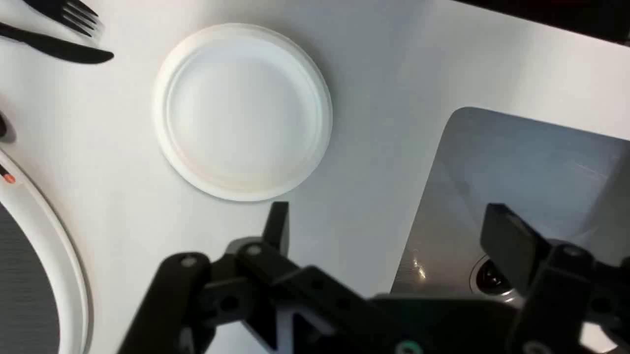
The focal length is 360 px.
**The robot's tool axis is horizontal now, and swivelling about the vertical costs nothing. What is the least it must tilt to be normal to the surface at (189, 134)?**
81 deg.

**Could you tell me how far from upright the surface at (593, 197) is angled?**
85 deg.

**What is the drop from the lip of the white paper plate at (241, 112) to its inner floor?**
1.1 centimetres.

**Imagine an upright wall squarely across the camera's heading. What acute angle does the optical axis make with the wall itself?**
19 deg.

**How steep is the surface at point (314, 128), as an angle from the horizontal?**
23 deg.

